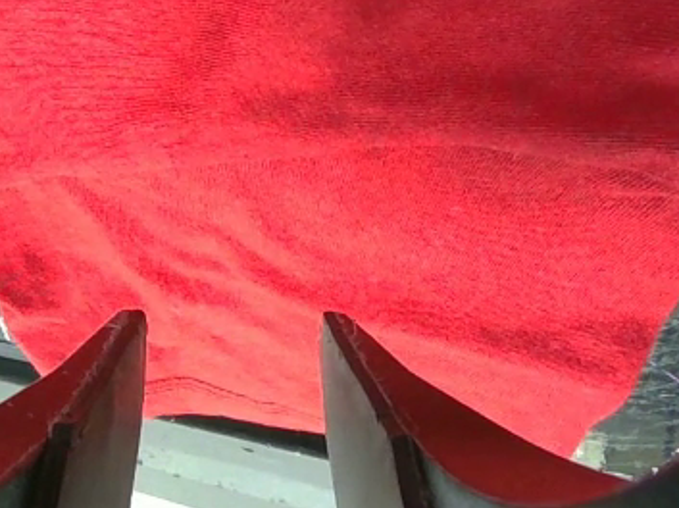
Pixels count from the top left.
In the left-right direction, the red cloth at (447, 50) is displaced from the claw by 3.6cm right.
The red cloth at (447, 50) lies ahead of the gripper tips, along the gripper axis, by 1.9cm.
